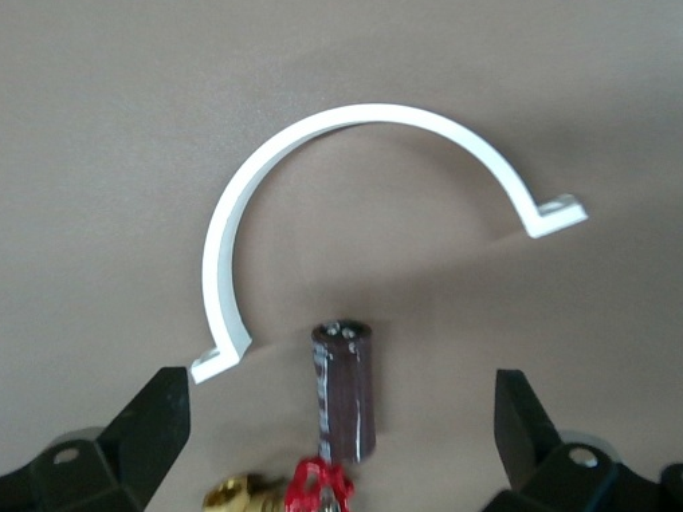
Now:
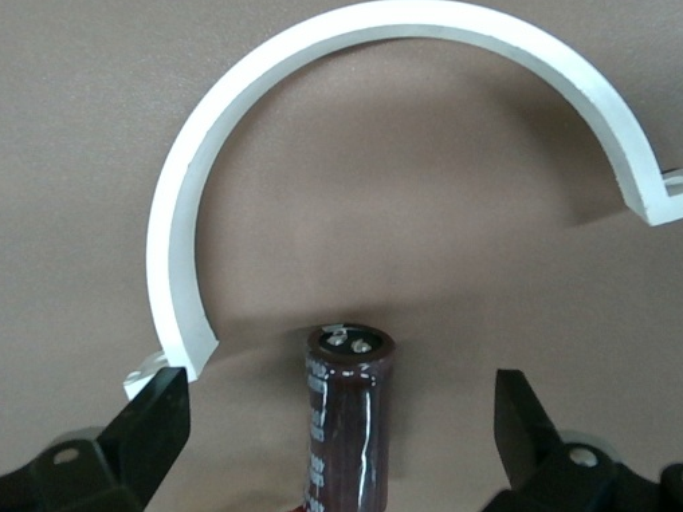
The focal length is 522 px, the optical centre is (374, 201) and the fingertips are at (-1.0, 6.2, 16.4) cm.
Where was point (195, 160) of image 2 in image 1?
[230, 215]
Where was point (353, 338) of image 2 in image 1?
[343, 328]
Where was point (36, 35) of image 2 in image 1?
[120, 137]
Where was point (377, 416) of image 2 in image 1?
[364, 380]
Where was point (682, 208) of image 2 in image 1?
[551, 225]
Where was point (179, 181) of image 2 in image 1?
[221, 230]
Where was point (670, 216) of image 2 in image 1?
[544, 231]
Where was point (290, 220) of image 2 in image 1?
[296, 251]
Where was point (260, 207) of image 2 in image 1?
[276, 243]
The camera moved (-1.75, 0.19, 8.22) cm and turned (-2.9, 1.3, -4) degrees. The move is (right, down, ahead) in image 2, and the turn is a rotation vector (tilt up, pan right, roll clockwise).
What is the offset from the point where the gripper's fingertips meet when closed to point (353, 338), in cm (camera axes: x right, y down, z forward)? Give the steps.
Match in image 1: (343, 328)
Lens distortion: small
Corrected for the turn = (343, 328) rotated by (2.9, -1.3, 4) degrees = (324, 298)
Disparity in y = 298 - 338 = -40 px
Pixels from centre = 298 - 201 = 97 px
Depth = (focal length * move down - pixels from centre * move ahead) / disparity = (522 * 0.19 - 97 * 8.22) / (-40) = (99.18 - 797.34) / (-40) = -698.16 / (-40) = 17.5 cm
Right of the camera = (x - centre x) * depth / focal length = (353 - 374) * 17.5 / 522 = -0.7 cm
Down from the camera = (y - centre y) * depth / focal length = (338 - 201) * 17.5 / 522 = 4.6 cm
Offset = (right, down, depth) - fingertips = (-0.7, 4.6, 17.5) - (-1.0, 6.2, 16.4) = (0.3, -1.6, 1.1) cm
Between the fingers? maybe
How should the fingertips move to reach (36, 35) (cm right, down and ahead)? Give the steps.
Match in image 1: (120, 137)
Lens distortion: small
Corrected for the turn = (120, 137) rotated by (2.9, -1.3, 4) degrees = (109, 91)
Disparity in x = 109 - 36 = 73 px
Pixels from centre = 109 - 374 = -265 px
Depth = (focal length * move right - pixels from centre * move ahead) / disparity = (522 * (-1.75) - (-265) * 8.22) / 73 = (-913.5 - (-2178.3)) / 73 = 1264.8 / 73 = 17.3 cm
Right of the camera = (x - centre x) * depth / focal length = (36 - 374) * 17.3 / 522 = -11.2 cm
Down from the camera = (y - centre y) * depth / focal length = (35 - 201) * 17.3 / 522 = -5.5 cm
Offset = (right, down, depth) - fingertips = (-11.2, -5.5, 17.3) - (-1.0, 6.2, 16.4) = (-10.2, -11.7, 0.9) cm
Between the fingers? no
